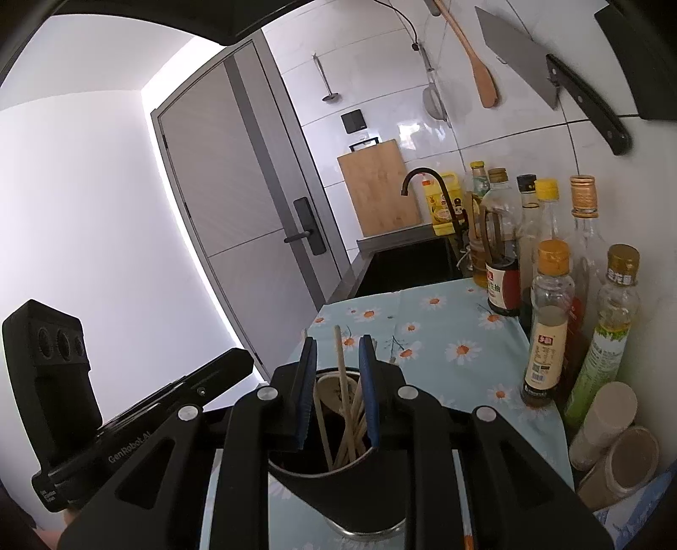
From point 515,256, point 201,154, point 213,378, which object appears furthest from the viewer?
point 201,154

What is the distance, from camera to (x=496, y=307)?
1.372 feet

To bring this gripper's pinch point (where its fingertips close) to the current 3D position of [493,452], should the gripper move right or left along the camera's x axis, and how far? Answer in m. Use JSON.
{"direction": "right", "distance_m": 0.042}

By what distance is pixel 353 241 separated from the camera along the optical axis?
116.8 cm

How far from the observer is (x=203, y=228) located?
4.558ft

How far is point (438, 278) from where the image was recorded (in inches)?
39.76

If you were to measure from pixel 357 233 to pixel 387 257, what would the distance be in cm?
19.3

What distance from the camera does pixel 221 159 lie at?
3.858ft

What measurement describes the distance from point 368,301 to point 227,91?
4.143 feet

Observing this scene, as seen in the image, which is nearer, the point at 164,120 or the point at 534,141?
the point at 534,141

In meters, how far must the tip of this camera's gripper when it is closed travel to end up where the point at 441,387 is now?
0.276

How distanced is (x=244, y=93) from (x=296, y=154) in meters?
0.462

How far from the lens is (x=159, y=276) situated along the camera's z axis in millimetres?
1253

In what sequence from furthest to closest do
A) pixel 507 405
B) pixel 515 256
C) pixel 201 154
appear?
1. pixel 201 154
2. pixel 515 256
3. pixel 507 405

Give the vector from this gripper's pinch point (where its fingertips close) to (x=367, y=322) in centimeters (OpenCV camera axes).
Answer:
(7.1, 5.6, 44.1)

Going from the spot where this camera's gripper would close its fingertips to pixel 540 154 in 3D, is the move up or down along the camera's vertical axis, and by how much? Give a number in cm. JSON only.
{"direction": "up", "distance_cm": 22.3}

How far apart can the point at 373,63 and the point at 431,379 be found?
3.688 ft

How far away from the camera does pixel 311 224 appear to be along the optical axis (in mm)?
1188

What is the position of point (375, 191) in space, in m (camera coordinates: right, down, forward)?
(0.165, -0.366, 1.013)

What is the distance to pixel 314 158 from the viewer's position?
1046mm

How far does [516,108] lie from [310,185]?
3.111 ft

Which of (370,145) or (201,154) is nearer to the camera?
(370,145)

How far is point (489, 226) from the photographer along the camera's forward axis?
0.380 meters

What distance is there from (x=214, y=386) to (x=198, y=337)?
155.1cm

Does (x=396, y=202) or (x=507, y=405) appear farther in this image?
(x=396, y=202)

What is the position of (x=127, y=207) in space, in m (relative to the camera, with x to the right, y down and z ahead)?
(-1.179, -0.415, 1.075)

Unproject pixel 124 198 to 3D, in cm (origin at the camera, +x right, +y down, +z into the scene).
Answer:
(-119.8, -46.6, 105.3)
